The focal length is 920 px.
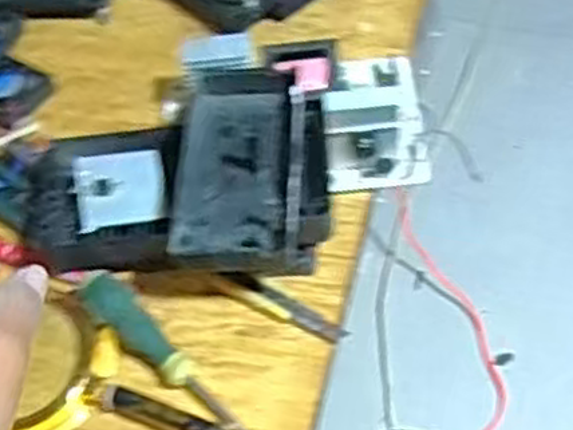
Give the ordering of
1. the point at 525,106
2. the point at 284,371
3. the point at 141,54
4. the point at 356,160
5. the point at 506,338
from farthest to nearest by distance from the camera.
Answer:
1. the point at 525,106
2. the point at 506,338
3. the point at 141,54
4. the point at 356,160
5. the point at 284,371

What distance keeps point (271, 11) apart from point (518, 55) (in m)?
0.783

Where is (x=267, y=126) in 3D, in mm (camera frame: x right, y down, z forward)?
(-11, -52, 544)

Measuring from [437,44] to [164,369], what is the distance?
0.963 m

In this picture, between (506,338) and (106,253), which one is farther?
(506,338)

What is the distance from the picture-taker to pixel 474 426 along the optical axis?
1.039m

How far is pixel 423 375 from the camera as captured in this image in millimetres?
1081

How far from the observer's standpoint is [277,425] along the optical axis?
488 millimetres

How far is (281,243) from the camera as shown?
0.498 meters

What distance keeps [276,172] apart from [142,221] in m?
0.081

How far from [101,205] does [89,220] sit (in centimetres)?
1.1

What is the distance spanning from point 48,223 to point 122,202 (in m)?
0.045

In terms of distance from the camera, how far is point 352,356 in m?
1.098

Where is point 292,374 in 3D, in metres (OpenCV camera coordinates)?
(0.004, 0.087, 0.504)

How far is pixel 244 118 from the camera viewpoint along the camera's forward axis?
544 mm

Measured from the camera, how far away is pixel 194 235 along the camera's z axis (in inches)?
19.70

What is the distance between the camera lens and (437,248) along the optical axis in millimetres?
1169

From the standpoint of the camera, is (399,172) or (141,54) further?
(141,54)

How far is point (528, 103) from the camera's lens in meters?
1.273

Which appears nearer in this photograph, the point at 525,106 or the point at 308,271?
the point at 308,271

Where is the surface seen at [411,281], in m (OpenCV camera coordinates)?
(0.157, 0.084, 1.152)

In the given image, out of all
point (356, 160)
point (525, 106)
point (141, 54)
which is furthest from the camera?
point (525, 106)
